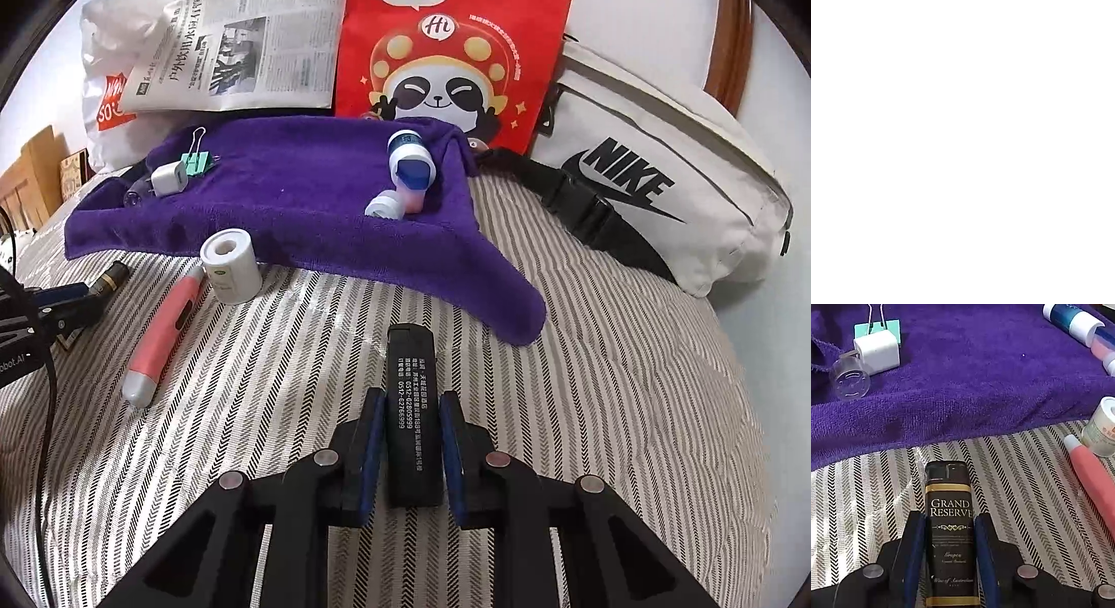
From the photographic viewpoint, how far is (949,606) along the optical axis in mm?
99

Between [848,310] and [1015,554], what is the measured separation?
279mm

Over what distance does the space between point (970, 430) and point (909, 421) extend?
0.04 meters

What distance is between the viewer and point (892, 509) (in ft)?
0.43

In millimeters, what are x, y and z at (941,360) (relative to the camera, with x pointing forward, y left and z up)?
(210, 17, 79)

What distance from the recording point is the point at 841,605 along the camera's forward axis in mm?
60

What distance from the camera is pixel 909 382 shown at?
0.19m

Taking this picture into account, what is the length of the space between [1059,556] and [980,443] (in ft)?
0.26

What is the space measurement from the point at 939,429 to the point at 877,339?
3.66 inches

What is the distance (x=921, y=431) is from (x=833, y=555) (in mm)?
80

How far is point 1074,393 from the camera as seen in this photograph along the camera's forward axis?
0.15 metres

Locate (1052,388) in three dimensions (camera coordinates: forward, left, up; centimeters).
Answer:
(14.6, -5.2, 3.9)

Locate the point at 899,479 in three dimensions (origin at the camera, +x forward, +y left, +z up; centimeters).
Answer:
(14.1, 3.4, -1.3)

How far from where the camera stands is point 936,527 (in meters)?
0.12

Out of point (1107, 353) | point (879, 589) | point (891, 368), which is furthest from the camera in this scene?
point (1107, 353)

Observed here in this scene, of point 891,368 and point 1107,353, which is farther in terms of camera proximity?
point 1107,353

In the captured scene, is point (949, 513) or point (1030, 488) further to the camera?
point (1030, 488)

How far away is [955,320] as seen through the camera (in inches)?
10.34

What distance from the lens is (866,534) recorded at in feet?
0.39

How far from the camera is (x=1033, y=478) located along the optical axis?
149 millimetres

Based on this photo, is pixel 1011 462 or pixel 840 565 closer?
pixel 840 565

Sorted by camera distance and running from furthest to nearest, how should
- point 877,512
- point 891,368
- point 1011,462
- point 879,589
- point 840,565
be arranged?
point 891,368, point 1011,462, point 877,512, point 840,565, point 879,589

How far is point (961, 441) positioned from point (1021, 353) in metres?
0.12
